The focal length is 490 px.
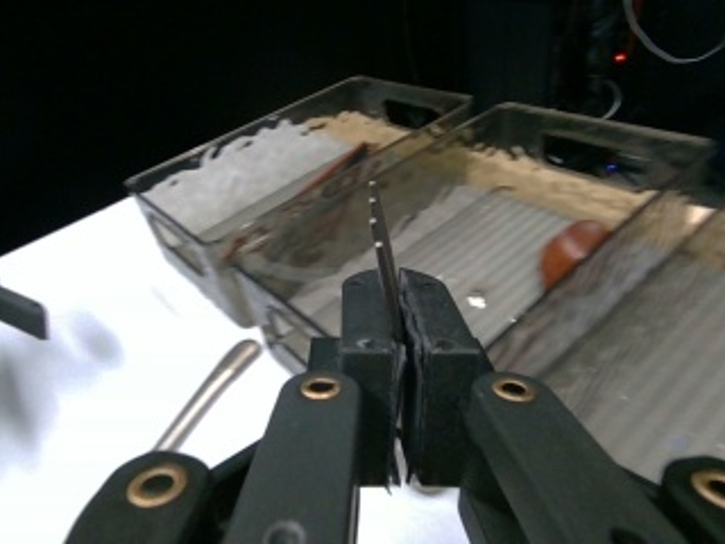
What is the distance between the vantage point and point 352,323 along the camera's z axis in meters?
0.083

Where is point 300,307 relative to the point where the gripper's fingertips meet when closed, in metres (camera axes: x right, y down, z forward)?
(-0.049, 0.019, 0.241)

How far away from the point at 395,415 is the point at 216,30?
3.139 feet

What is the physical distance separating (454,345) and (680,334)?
27.2 centimetres

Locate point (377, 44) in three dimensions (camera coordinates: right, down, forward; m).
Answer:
(0.036, -0.586, 1.267)

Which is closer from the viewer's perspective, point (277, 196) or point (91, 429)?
point (91, 429)

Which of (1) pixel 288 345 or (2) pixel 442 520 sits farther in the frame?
(1) pixel 288 345

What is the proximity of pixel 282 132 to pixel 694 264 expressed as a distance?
356 mm

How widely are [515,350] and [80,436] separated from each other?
265 mm

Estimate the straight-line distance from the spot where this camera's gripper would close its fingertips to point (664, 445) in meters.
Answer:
0.203

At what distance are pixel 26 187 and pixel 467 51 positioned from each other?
45.28 inches

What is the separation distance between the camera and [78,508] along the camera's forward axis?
0.850 feet

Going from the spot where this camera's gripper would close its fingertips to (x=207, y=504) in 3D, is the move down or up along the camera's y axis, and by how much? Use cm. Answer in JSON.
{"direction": "down", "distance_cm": 1.8}

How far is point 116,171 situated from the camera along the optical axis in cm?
79.6

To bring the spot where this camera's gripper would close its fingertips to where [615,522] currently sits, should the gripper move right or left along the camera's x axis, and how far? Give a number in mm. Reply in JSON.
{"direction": "right", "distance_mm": 21}

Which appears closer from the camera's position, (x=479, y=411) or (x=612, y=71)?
(x=479, y=411)

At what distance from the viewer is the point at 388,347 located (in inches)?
2.98

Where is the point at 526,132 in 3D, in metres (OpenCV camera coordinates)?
(0.129, -0.110, 0.393)

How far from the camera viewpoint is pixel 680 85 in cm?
142.3

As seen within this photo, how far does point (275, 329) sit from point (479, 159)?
0.227m

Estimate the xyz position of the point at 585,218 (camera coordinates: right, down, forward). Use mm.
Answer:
(170, -41, 383)

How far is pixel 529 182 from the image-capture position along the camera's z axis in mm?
411

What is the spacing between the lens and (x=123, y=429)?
0.297 meters

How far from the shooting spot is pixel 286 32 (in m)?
1.004

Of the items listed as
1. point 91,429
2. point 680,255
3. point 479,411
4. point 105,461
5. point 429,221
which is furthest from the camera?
point 429,221

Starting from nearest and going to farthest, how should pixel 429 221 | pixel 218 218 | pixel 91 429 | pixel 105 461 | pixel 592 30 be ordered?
pixel 105 461 < pixel 91 429 < pixel 429 221 < pixel 218 218 < pixel 592 30

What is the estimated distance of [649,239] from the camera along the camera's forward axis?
0.943 ft
